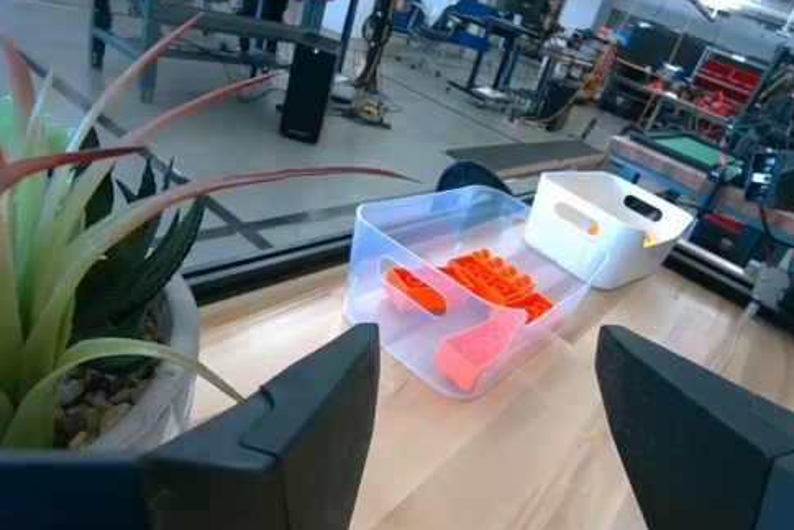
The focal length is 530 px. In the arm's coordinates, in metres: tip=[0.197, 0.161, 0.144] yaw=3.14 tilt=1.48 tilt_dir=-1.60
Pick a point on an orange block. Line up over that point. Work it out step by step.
Orange block: at (466, 353)
Spot straight below the gripper: below the picture
Gap right in the picture ≈ 0.040 m
Gap up in the picture ≈ 0.184 m
Picture right, in the arm's axes = (cos(yaw), sin(yaw)) = (cos(3.14), sin(3.14)) = (-1.000, 0.002)
Picture up, in the arm's axes = (-sin(yaw), cos(yaw)) = (-0.002, -1.000)
Move = gap right × picture right + gap up × picture up = 0.040 × (-1.000, 0.002) + 0.184 × (-0.002, -1.000) = (-0.040, -0.184) m
Target = tip + move = (0.197, 0.161) + (-0.040, -0.184) = (0.157, -0.023) m
Length of the move = √((-0.040)² + (-0.184)²) = 0.188 m
Lined up already (within 0.02 m)? 0.188 ≥ 0.02, so no
